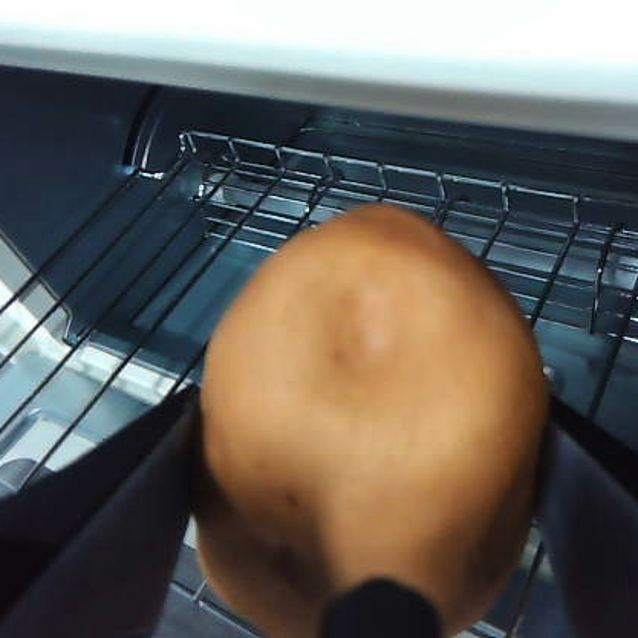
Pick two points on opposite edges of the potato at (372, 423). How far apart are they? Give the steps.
True span ~ 5.4 cm
Edge pixels: (201, 414), (544, 432)
Apparent span = sqrt((544 - 201)**2 + (432 - 414)**2) = 343 px
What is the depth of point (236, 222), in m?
0.322
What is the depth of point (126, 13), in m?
0.092
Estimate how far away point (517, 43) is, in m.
0.069
